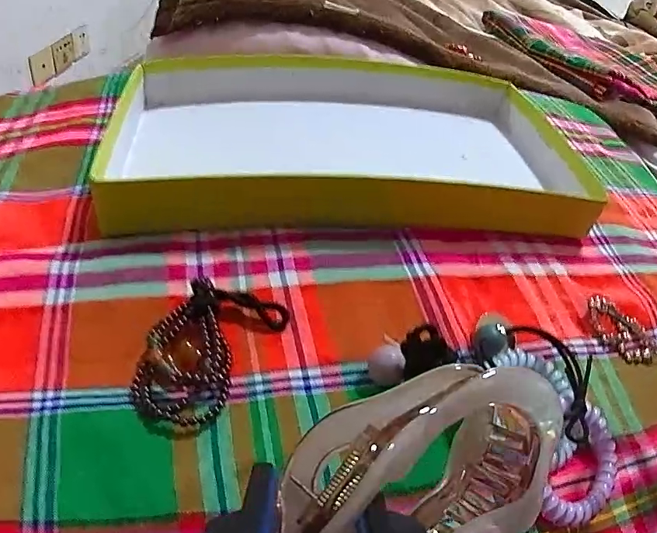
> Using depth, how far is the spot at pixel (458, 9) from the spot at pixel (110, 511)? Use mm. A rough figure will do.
936 mm
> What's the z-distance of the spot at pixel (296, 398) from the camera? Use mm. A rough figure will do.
170 mm
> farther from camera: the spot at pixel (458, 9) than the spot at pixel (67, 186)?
yep
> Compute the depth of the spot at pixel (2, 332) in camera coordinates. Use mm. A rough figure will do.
169 mm
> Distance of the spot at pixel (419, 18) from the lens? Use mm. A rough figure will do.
605 mm
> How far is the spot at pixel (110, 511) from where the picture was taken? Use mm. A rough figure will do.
129 mm
